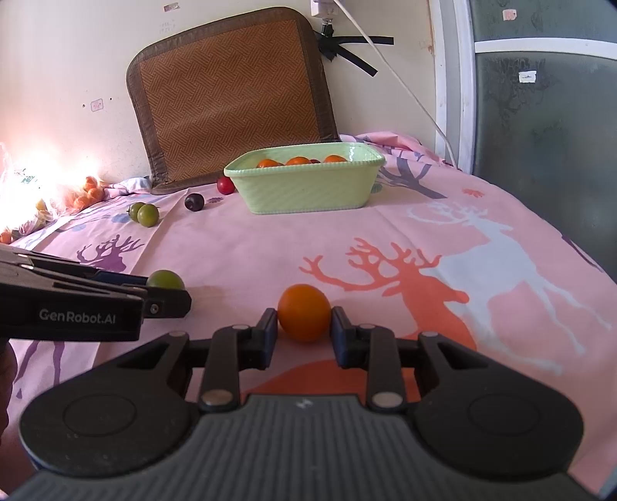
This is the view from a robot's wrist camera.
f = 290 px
gripper opening for the orange fruit at (303, 308) ... 25mm
farther item, the orange fruit at (303, 308) vs the dark fruit at (193, 202) ... the dark fruit
nearest pick (the pale green basket at (341, 185), the green fruit at (164, 279)) ... the green fruit
